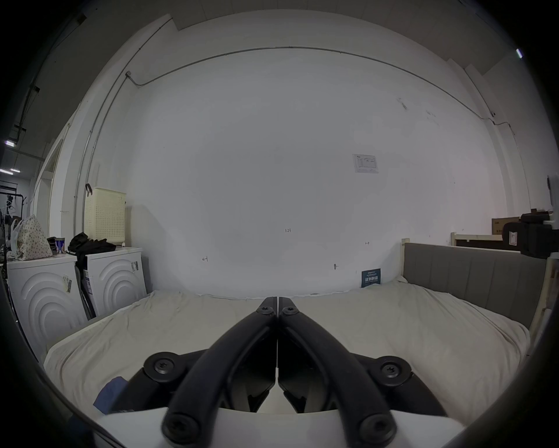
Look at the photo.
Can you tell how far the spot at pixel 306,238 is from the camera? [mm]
roughly 1181 mm
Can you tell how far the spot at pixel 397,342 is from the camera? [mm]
roughly 421 mm
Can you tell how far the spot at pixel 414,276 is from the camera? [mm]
roughly 896 mm
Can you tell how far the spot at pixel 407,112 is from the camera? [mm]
roughly 1210 mm
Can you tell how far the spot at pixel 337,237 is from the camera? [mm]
roughly 1179 mm
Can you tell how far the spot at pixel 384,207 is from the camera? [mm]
roughly 1182 mm
